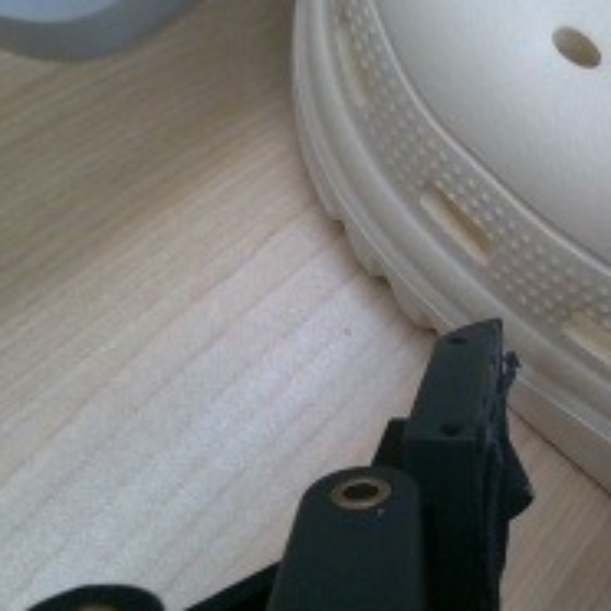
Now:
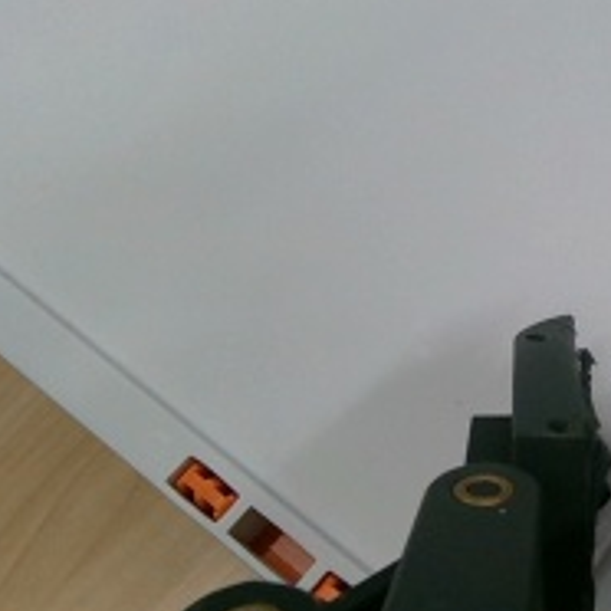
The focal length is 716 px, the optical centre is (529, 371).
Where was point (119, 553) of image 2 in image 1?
out of view
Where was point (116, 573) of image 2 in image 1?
out of view
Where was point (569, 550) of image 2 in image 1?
on the gripper
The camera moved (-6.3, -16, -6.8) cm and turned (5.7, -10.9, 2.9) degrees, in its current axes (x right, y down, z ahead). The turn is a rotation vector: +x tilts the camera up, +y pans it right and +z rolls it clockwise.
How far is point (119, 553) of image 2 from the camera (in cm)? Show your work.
In image 1: out of view, so can't triangulate
Estimated depth ~ 26.1 cm
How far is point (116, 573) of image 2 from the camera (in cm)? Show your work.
In image 1: out of view, so can't triangulate
Estimated depth ~ 25.8 cm
